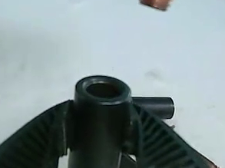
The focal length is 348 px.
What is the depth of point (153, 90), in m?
0.30
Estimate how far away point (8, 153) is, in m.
0.10
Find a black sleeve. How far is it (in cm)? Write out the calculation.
Location: (101, 132)
Opposite edges: (69, 127), (129, 136)
Size in pixels = √((129 − 69)² + (136 − 127)²) = 61 px
Actual size ≈ 2.0 cm
Depth = focal length × actual size / size in pixels = 348 × 2.0 / 61 = 11.4 cm
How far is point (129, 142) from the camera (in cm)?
11.6
